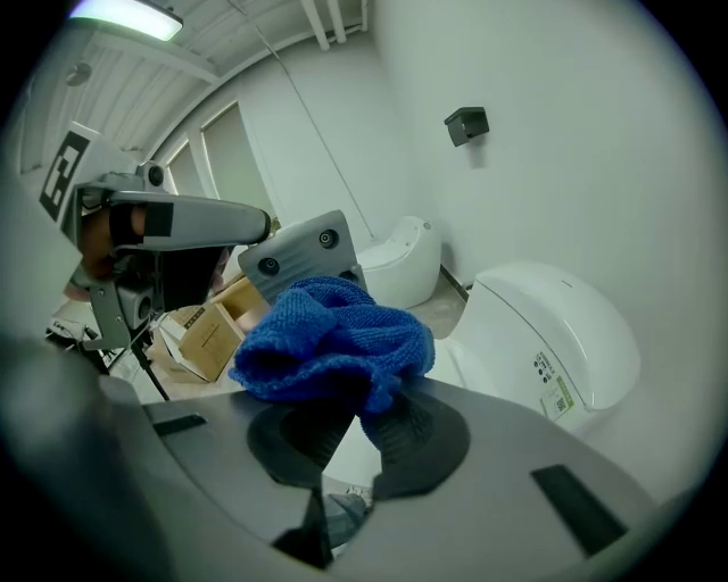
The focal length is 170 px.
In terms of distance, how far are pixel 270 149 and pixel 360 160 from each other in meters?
0.98

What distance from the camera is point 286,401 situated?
6.5cm

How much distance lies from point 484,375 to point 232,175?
108.61 inches

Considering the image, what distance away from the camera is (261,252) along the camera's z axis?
98mm

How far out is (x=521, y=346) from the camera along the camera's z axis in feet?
0.82

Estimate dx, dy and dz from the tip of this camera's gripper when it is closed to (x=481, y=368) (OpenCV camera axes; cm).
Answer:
(30.4, 15.1, 26.0)

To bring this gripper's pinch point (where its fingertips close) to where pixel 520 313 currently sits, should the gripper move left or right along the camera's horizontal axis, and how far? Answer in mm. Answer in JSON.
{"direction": "right", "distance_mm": 297}

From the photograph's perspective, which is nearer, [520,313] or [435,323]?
[520,313]

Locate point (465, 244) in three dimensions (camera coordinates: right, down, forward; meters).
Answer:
(0.639, -0.279, 0.984)

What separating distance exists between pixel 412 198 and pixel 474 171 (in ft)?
3.36

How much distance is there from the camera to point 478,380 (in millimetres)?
353

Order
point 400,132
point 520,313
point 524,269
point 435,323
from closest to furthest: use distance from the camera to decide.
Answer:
point 520,313, point 524,269, point 435,323, point 400,132

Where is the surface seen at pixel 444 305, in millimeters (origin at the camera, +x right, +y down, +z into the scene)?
(606, 124, 1245)

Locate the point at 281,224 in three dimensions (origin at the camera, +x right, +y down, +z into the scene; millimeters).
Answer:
(-959, -744, 1806)

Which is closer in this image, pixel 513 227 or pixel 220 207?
pixel 220 207

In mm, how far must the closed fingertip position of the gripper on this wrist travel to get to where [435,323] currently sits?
1158

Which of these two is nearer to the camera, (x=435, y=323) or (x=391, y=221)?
(x=435, y=323)

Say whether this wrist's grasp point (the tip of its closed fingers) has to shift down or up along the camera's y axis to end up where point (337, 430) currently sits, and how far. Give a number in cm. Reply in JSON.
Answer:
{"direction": "down", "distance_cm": 2.9}

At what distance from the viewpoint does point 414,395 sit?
7.1 cm

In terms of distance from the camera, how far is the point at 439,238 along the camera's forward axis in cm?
111.0

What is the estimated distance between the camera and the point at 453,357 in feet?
1.42

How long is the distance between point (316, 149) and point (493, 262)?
71.07 inches

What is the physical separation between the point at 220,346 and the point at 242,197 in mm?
1711

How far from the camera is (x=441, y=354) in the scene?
0.45 meters

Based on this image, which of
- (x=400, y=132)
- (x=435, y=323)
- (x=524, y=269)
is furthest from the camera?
(x=400, y=132)

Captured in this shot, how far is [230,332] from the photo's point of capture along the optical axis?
1.38 metres

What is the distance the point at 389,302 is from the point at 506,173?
1031 mm
